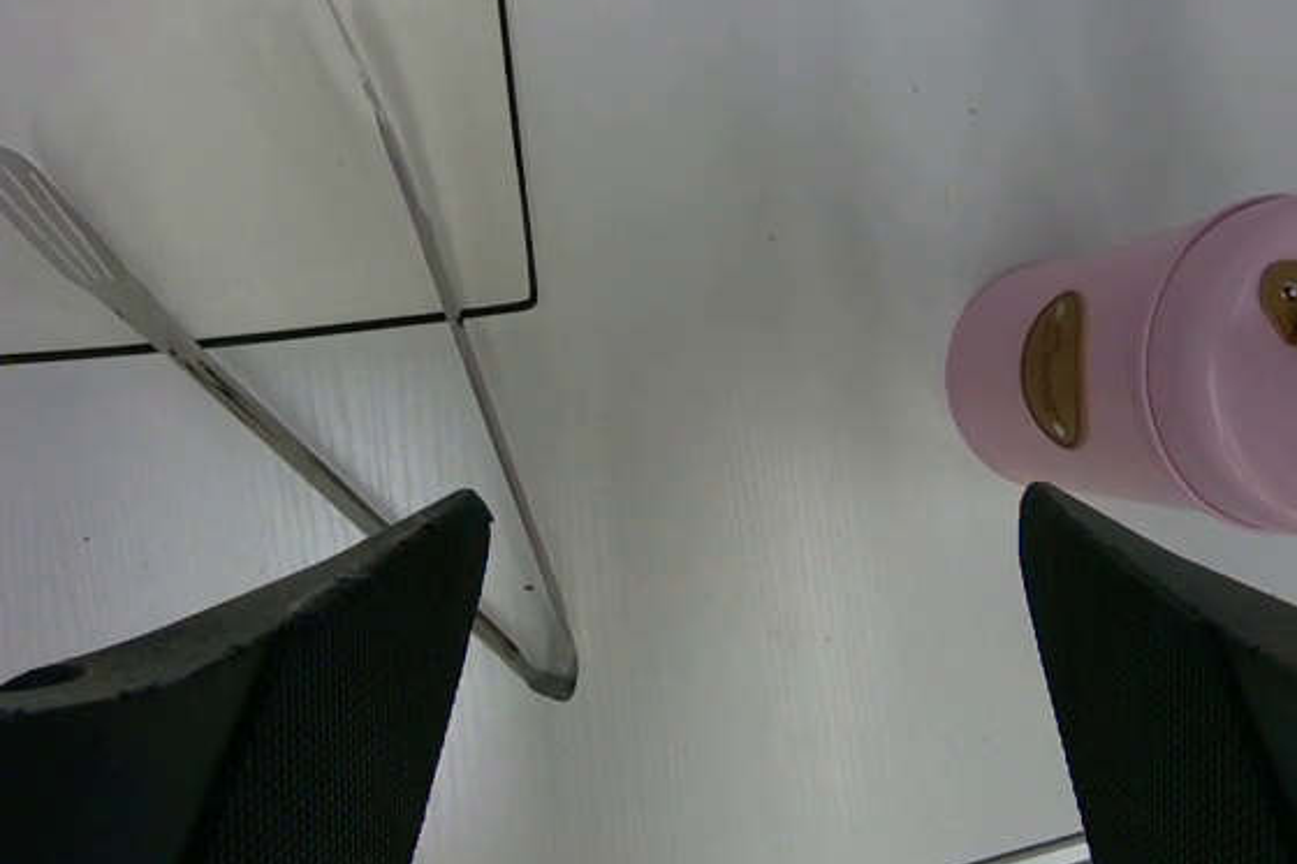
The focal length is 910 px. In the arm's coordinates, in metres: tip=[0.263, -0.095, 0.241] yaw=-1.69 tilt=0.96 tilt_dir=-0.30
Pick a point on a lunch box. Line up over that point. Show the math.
Lunch box: at (1110, 390)
Spot straight below the gripper: (613, 469)
Gap right in the picture ≈ 0.154 m
Gap up in the picture ≈ 0.027 m
Picture right, in the arm's axes = (cos(yaw), sin(yaw)) = (cos(-1.69), sin(-1.69)) = (-0.119, -0.993)
Picture up, in the arm's axes = (-sin(yaw), cos(yaw)) = (0.993, -0.119)
Move = gap right · picture right + gap up · picture up = 0.154 · (-0.119, -0.993) + 0.027 · (0.993, -0.119) = (0.008, -0.156) m
Target = tip + move = (0.263, -0.095) + (0.008, -0.156) = (0.271, -0.251) m
Length of the move = √(0.008² + (-0.156)²) = 0.156 m
Lined up to begin with (within 0.02 m)? 0.156 ≥ 0.02, so no
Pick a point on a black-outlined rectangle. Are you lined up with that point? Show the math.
Black-outlined rectangle: at (515, 119)
Spot straight below the gripper: (613, 469)
Gap right in the picture ≈ -0.041 m
Gap up in the picture ≈ 0.141 m
Picture right, in the arm's axes = (cos(yaw), sin(yaw)) = (cos(-1.69), sin(-1.69)) = (-0.119, -0.993)
Picture up, in the arm's axes = (-sin(yaw), cos(yaw)) = (0.993, -0.119)
Move = gap right · picture right + gap up · picture up = -0.041 · (-0.119, -0.993) + 0.141 · (0.993, -0.119) = (0.145, 0.024) m
Target = tip + move = (0.263, -0.095) + (0.145, 0.024) = (0.408, -0.071) m
Length of the move = √(0.145² + 0.024²) = 0.147 m
Lined up (within 0.02 m)? 0.147 ≥ 0.02, so no
